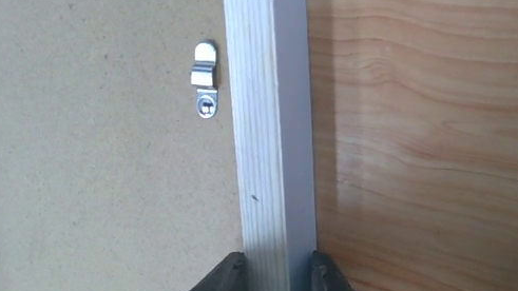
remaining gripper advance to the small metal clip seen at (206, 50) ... 1.8 inches
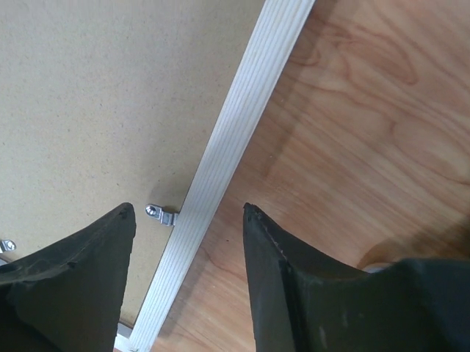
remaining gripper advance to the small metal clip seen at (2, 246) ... 0.6 inches
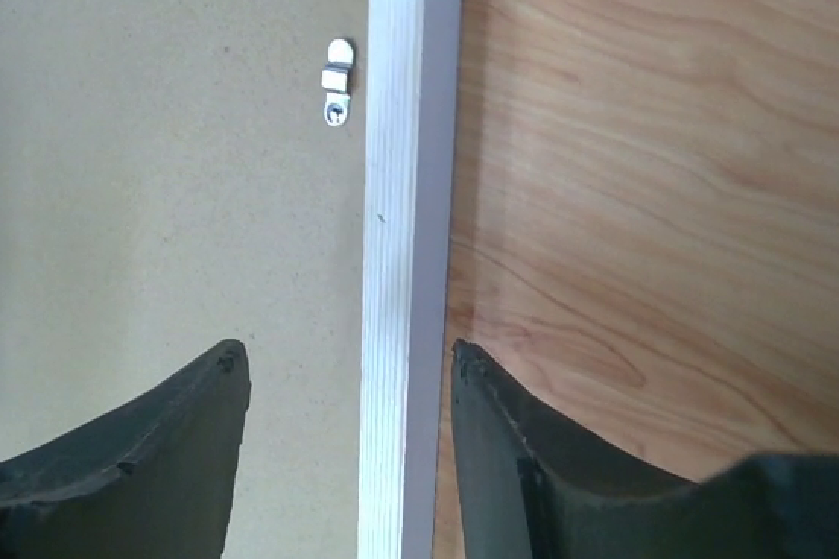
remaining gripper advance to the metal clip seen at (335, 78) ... 3.0 inches
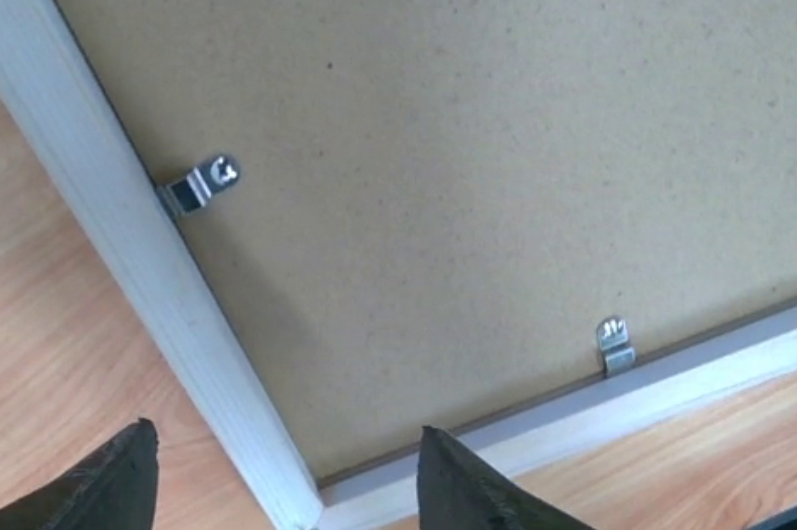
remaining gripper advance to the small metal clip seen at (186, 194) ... 2.0 inches
